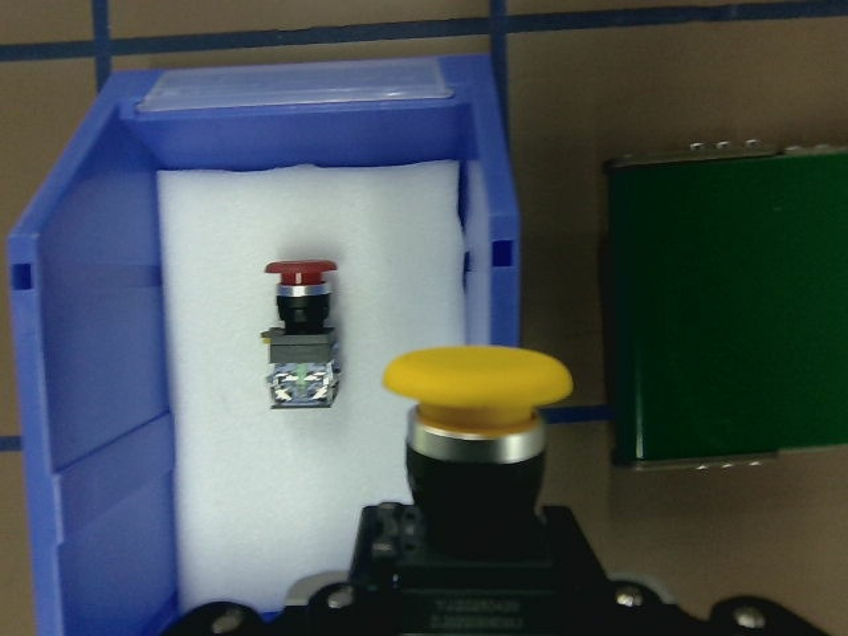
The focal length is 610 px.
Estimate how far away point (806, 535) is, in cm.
39.7
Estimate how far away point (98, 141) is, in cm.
29.2
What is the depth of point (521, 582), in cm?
12.1
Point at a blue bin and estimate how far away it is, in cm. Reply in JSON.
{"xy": [84, 244], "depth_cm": 27.9}
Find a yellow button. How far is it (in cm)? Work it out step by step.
Location: (472, 387)
Endpoints: (387, 388), (571, 388)
Apparent size = 571 - 387 = 184 px
Physical size: about 4.3 cm
Depth = focal length * physical size / apparent size = 610 * 4.3 / 184 = 14.3 cm
